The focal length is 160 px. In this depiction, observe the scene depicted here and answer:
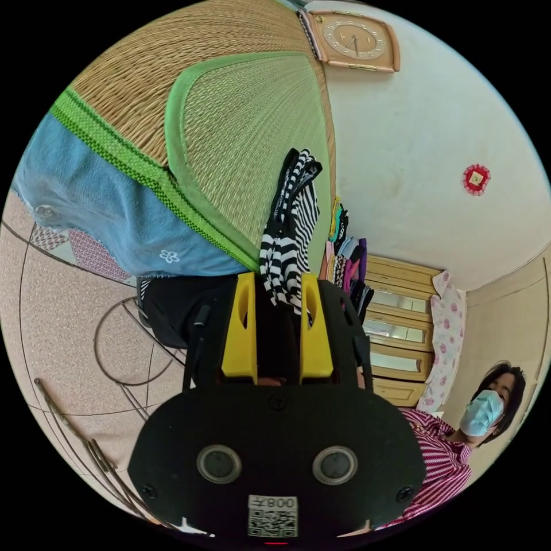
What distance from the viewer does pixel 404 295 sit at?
1787mm

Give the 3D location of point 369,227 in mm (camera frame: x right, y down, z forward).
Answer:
(1044, -597, 1598)

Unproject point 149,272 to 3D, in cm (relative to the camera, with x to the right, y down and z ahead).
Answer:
(-20.1, -1.2, 20.3)

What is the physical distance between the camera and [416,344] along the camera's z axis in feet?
5.17

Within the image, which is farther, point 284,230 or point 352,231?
point 352,231

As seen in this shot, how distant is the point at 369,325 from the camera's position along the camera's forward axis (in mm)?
1885

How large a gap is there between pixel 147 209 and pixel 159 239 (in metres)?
0.04

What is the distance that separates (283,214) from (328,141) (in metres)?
0.80

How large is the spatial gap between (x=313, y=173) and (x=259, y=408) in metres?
0.37

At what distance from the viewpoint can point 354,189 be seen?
3.912 ft

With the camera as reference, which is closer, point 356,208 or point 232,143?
point 232,143

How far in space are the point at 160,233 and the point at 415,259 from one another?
265.9cm

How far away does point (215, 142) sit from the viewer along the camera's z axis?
4.44 inches

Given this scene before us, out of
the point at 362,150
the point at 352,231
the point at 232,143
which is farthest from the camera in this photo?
the point at 352,231

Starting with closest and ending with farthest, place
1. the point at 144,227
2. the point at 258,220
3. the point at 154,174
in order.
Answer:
the point at 154,174
the point at 144,227
the point at 258,220

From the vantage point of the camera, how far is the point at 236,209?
0.17 meters

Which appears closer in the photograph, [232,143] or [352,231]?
[232,143]

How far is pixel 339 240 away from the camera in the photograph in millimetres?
1282

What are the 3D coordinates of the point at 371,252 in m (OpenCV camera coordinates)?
(1.339, -0.399, 2.054)

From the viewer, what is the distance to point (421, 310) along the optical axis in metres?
1.67

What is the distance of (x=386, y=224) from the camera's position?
4.700ft

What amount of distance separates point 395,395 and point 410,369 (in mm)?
398

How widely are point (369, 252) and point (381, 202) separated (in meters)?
1.01
